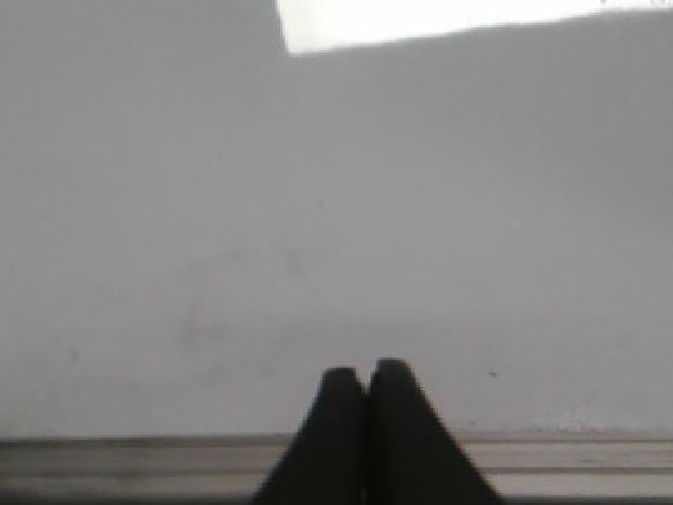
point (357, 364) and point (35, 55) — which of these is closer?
point (357, 364)

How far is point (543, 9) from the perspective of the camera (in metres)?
0.260

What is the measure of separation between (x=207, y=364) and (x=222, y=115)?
0.081 metres

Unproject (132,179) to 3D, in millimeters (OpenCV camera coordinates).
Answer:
(-67, -24, 272)

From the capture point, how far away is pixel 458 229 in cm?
25.0

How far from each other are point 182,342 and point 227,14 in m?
0.112

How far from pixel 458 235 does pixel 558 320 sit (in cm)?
3.9

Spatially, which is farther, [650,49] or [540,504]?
[650,49]

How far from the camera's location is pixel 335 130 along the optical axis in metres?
0.264

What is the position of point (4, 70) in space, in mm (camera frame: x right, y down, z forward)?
(-116, -64, 288)

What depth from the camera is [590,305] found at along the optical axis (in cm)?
23.9

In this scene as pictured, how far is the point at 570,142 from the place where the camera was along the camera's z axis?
0.819ft

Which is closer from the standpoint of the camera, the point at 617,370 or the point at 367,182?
the point at 617,370

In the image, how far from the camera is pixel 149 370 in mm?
258

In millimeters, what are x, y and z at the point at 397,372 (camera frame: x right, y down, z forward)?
(8, 16, 111)

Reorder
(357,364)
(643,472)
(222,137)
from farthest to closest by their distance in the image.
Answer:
(222,137)
(357,364)
(643,472)

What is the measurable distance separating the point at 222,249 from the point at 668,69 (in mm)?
151

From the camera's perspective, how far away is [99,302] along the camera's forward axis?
26.6 centimetres

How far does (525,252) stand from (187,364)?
0.109 meters

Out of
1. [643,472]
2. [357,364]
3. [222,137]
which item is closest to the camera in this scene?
[643,472]

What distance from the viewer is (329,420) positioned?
9.7 cm

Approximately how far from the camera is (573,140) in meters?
0.250

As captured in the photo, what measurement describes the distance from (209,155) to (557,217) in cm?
11.4
